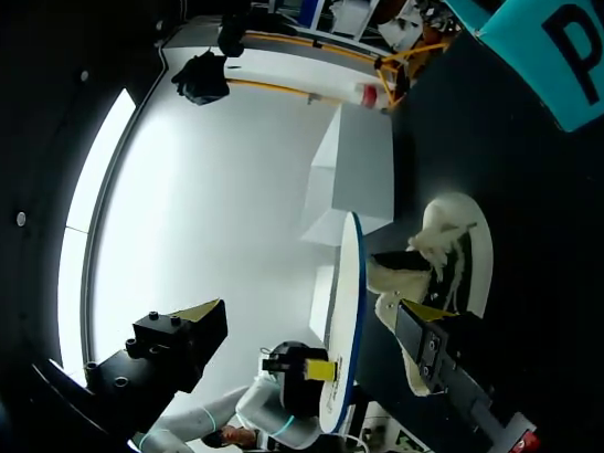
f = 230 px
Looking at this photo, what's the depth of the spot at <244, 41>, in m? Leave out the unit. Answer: 1.623
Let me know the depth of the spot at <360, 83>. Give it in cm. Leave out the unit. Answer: 190.2
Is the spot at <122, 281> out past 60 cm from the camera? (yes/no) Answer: yes
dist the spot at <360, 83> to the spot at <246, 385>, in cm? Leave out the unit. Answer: 281.4
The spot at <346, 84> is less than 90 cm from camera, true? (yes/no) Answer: no
